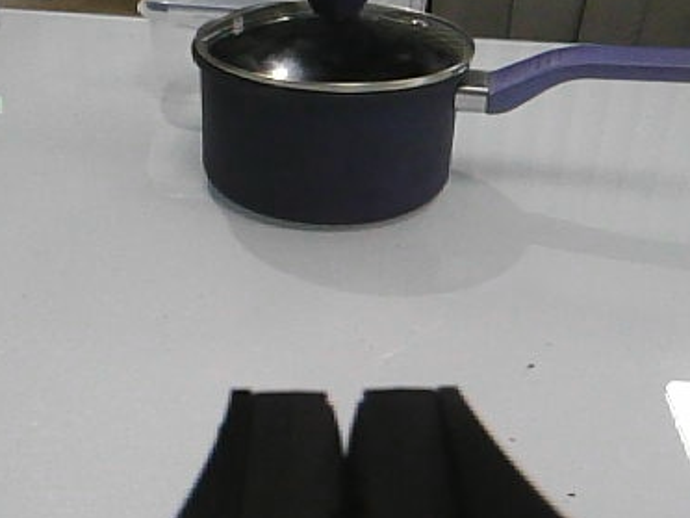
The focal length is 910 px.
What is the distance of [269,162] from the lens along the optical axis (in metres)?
0.521

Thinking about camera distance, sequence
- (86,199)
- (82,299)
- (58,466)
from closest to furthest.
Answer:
(58,466)
(82,299)
(86,199)

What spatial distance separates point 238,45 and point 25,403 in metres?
0.247

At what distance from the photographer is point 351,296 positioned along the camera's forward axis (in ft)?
1.562

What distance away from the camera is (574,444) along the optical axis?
388 mm

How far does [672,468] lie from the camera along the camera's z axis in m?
0.379

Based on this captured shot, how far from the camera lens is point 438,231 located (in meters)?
0.544

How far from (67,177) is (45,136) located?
0.070 m

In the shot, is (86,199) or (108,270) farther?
(86,199)

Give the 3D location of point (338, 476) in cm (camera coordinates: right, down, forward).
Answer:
(-0.1, 2.3, 10.0)

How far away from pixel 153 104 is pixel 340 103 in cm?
25.2

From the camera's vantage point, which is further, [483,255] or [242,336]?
[483,255]

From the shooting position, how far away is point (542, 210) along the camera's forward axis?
574mm

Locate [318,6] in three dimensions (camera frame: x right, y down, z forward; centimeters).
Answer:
(-1.6, -15.3, 54.7)

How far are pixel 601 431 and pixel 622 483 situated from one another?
3.0 centimetres

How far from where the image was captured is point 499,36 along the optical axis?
161.3cm

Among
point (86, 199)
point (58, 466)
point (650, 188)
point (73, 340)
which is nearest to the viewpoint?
point (58, 466)

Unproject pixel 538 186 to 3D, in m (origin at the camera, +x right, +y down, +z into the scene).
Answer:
(0.128, -0.048, 0.606)

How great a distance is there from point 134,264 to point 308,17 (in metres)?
0.189

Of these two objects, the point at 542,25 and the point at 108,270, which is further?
the point at 542,25

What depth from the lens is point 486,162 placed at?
24.95 inches

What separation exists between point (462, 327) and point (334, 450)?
1.175 feet

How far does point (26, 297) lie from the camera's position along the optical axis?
45.6 centimetres
